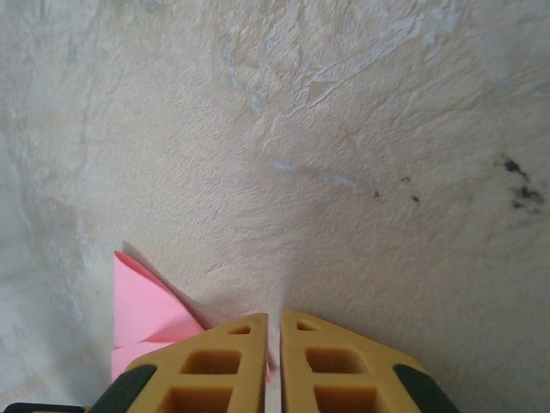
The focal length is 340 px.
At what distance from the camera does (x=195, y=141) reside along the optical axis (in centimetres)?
10.2

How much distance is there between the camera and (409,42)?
6.2 centimetres

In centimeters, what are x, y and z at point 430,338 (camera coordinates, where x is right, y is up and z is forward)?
(3.4, -2.9, 7.2)

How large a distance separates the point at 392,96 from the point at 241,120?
40 mm

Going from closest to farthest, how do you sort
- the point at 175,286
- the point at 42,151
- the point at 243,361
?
the point at 243,361 < the point at 175,286 < the point at 42,151

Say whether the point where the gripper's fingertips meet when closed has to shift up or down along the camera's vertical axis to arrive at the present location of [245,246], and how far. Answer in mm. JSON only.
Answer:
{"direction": "up", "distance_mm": 22}

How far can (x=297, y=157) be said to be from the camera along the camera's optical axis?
3.22 inches

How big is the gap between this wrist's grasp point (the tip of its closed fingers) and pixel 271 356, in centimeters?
1.6

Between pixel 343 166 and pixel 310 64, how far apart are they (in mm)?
24

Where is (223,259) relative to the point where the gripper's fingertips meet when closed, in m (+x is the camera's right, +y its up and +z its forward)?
(-0.016, 0.017, 0.013)

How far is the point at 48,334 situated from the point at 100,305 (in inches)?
4.17

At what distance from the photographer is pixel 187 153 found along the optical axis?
0.106 metres

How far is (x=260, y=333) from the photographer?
0.077 metres

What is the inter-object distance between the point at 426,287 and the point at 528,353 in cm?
2.0

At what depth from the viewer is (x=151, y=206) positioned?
12.4cm

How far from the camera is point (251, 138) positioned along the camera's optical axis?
8.9 centimetres

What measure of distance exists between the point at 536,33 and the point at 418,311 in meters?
0.054

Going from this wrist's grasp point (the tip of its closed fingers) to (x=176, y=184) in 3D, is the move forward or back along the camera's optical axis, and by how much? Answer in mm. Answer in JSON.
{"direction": "forward", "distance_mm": 19}

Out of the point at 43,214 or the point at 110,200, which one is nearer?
the point at 110,200

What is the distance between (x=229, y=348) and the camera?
71mm

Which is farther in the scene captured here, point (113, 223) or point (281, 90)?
point (113, 223)

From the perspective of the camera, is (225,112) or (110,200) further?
(110,200)

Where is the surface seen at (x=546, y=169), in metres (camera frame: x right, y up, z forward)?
(0.044, 0.006, 0.054)

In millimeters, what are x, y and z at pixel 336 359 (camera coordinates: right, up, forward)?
(14, -33, 72)

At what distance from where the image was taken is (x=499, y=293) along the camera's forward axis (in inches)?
2.44

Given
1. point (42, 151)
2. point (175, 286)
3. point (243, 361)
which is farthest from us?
point (42, 151)
